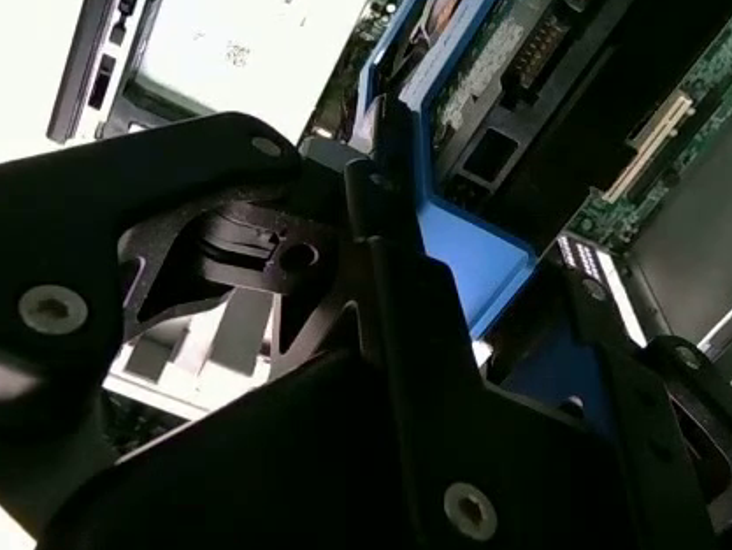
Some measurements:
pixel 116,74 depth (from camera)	29.3cm.
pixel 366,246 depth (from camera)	9.8cm.
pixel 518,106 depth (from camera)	12.2cm.
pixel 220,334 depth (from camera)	43.8cm.
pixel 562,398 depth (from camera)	10.4cm.
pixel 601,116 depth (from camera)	11.9cm.
